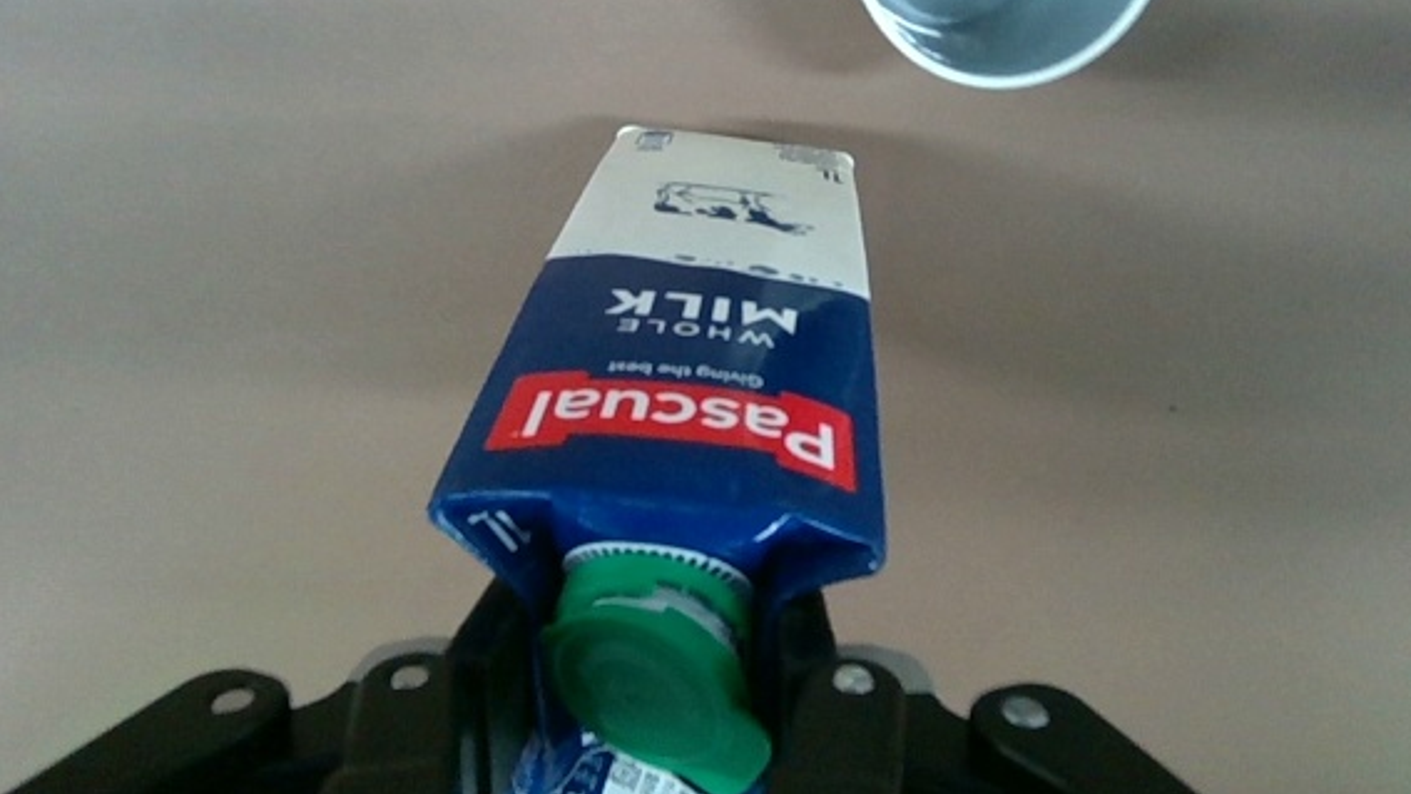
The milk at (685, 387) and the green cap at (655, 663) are two inches apart.
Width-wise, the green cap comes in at one inch.
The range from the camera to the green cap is five inches.
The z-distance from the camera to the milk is six inches.
